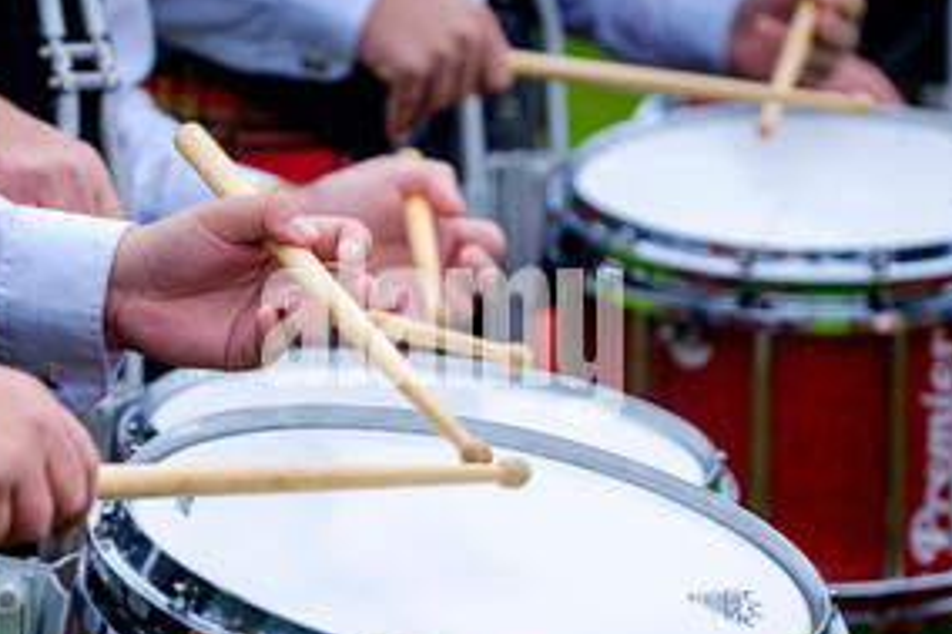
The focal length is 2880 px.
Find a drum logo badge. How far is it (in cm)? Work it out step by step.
Location: (943, 457)
Endpoints: (933, 561), (946, 330)
Size in the image = sqrt((946 - 933)**2 + (561 - 330)**2) = 231 px
Real size ~ 16.8 cm
Distance from the camera = focal length * real size / size in the image = 2880 * 16.8 / 231 = 209.5 cm
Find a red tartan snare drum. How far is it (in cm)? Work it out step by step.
Location: (447, 608)
Endpoints: (78, 595), (843, 628)
Size in the image = sqrt((843 - 78)**2 + (628 - 595)**2) = 766 px
Real size ~ 37.0 cm
Distance from the camera = focal length * real size / size in the image = 2880 * 37.0 / 766 = 139.1 cm
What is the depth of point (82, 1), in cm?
173.1
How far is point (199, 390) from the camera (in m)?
1.71
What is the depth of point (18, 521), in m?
1.29
